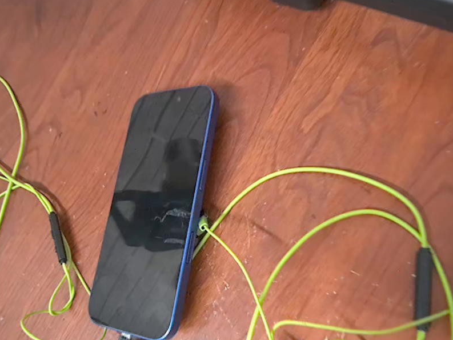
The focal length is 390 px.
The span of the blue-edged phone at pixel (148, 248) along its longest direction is 0.14 m.
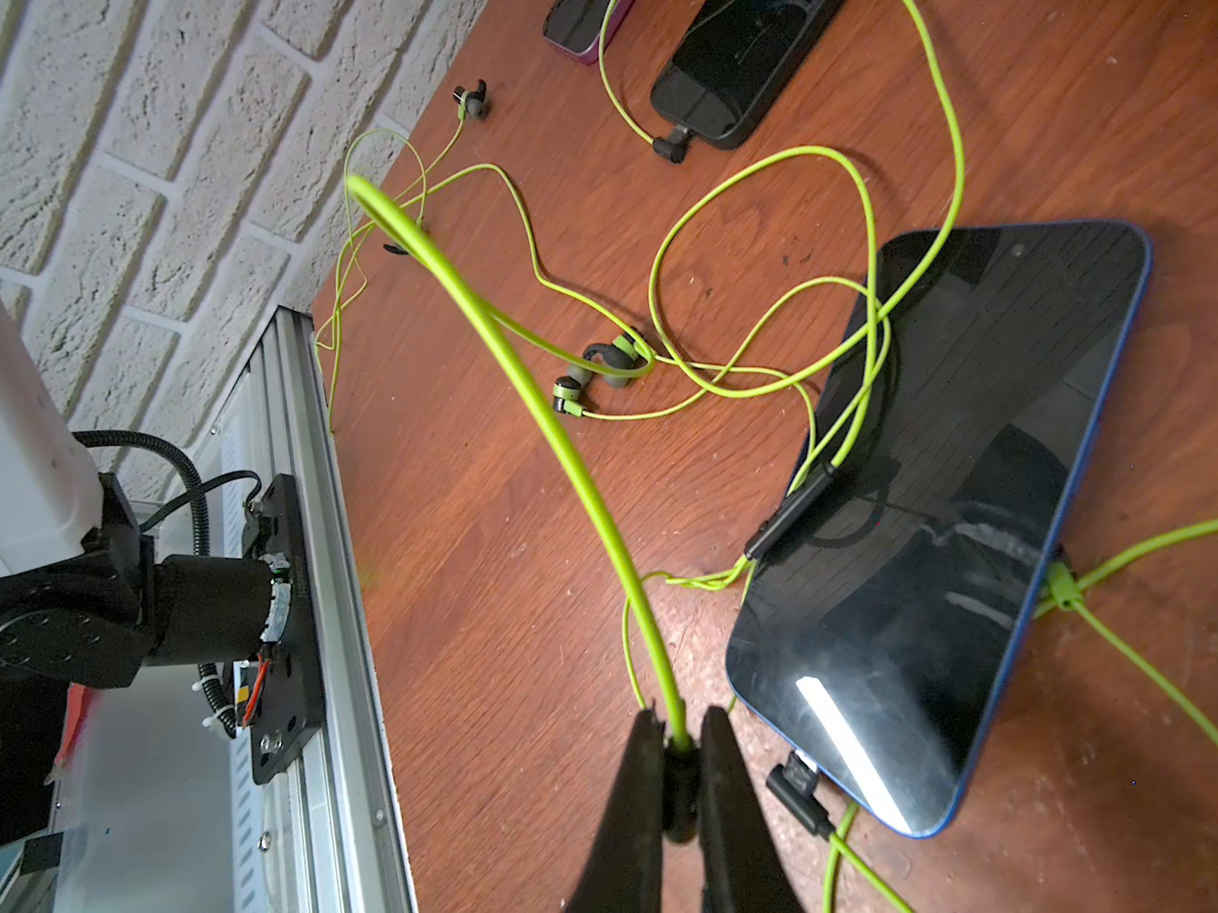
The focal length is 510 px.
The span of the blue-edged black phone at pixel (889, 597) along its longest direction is 0.14 m.
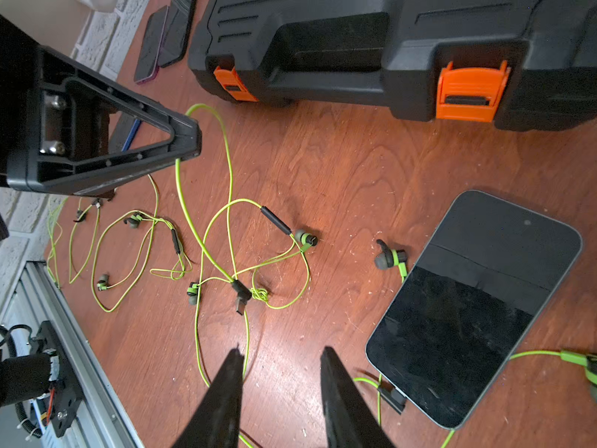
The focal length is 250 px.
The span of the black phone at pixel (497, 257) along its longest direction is 0.15 m.
